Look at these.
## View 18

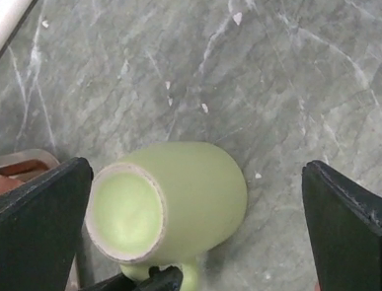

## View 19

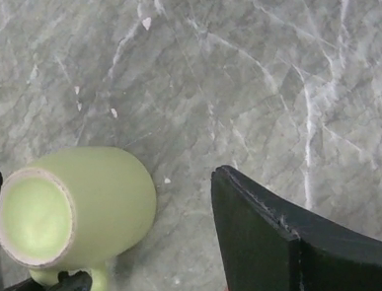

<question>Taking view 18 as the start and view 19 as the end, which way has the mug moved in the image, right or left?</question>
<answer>left</answer>
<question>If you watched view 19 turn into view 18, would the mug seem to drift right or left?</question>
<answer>right</answer>
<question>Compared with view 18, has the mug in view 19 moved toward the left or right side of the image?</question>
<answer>left</answer>
